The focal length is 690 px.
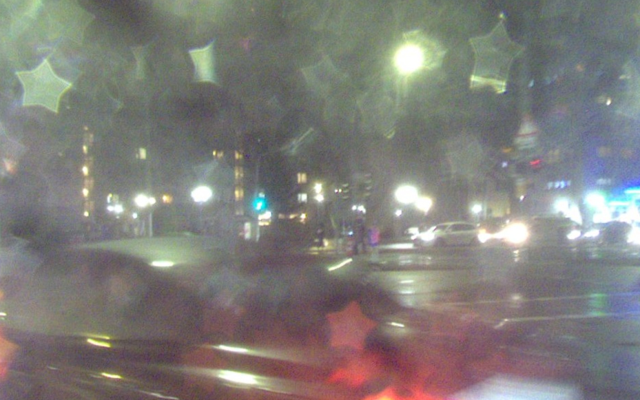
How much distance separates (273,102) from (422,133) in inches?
1002

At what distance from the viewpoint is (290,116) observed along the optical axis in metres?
77.5

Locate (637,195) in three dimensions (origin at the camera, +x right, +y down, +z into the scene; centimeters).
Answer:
(3380, -51, 7688)

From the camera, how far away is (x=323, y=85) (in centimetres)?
7528

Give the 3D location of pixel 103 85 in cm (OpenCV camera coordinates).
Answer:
(-2422, -1248, 7502)

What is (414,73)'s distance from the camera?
57596 millimetres

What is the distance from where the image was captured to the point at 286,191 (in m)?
55.7

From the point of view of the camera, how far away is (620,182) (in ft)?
250

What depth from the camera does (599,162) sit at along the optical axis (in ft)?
245

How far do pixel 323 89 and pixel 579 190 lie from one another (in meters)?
28.6

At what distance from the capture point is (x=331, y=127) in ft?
248

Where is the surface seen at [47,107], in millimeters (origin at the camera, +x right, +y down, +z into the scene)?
(-15677, -5154, 38305)

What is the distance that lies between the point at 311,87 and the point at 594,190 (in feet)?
103

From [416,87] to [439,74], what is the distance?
12629 mm

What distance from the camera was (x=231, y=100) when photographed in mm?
78303

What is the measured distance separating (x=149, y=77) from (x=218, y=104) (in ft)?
103

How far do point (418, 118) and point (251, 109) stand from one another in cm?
2742

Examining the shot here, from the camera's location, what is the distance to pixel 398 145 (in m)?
61.7
